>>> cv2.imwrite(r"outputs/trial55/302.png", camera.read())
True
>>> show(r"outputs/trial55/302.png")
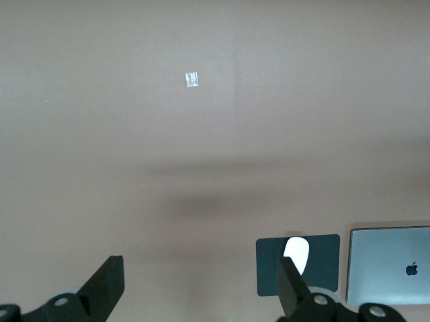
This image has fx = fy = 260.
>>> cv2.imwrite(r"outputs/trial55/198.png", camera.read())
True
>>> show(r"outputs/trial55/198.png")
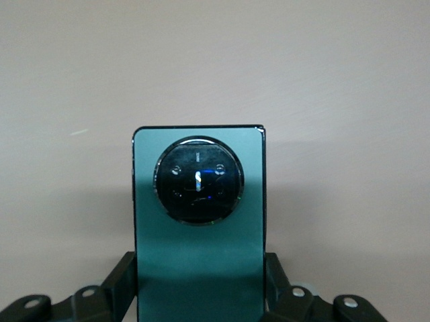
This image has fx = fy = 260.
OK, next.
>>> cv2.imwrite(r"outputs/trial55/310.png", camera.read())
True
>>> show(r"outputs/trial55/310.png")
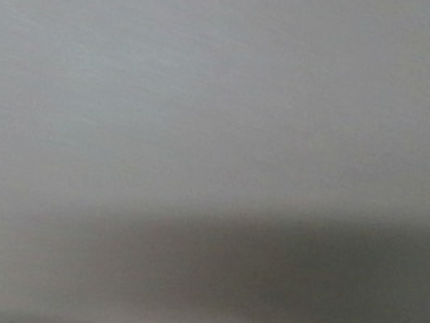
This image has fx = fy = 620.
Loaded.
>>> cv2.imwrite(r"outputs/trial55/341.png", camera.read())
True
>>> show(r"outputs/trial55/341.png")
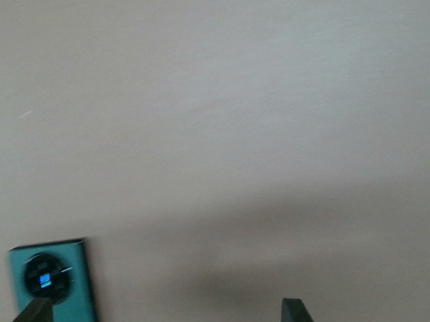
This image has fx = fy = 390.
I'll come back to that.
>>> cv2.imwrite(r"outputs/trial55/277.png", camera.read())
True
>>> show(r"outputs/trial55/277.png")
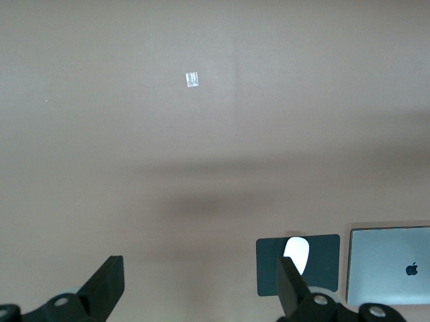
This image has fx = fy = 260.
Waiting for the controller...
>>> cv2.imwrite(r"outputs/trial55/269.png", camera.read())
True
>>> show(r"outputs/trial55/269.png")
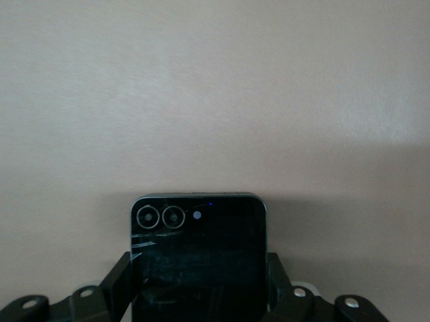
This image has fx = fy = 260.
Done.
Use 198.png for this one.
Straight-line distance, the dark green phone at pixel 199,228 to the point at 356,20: eighteen centimetres.
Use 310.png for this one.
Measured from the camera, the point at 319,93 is twenty-two centimetres away.
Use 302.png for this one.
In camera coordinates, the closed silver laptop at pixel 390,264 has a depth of sixty-four centimetres.
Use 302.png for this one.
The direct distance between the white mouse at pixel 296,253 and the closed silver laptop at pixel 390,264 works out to twenty-four centimetres.
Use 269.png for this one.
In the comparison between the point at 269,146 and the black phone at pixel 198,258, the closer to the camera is the black phone at pixel 198,258.
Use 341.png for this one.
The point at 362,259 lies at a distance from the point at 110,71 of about twenty-five centimetres.
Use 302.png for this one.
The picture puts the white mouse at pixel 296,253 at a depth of sixty-three centimetres.
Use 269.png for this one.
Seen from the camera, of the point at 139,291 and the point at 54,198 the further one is the point at 54,198.
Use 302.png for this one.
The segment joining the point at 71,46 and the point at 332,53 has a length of fifty-five centimetres.
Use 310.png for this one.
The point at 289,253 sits twenty-two centimetres from the camera.
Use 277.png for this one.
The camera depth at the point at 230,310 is sixty-eight centimetres.
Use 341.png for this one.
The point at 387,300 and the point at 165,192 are nineteen centimetres apart.
